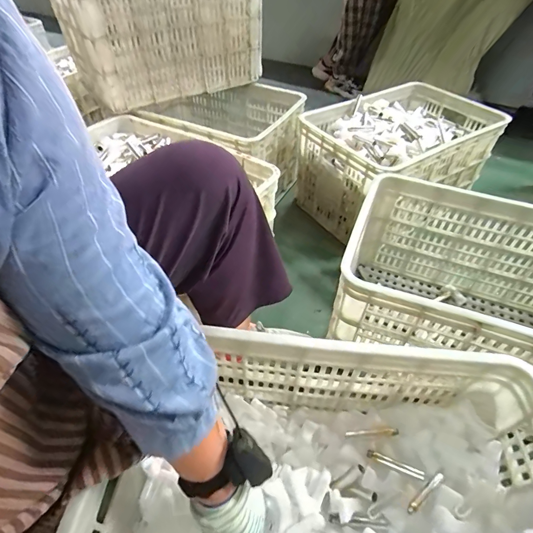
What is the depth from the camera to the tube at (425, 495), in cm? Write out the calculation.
Opposite edges: (442, 473), (407, 512)
True span across the view ≈ 7.5 cm
Apparent span = √((442 − 407)² + (512 − 473)²) = 52 px
Focal length ≈ 340 px
Depth = focal length × true span / apparent span = 340 × 7.5 / 52 = 49.0 cm
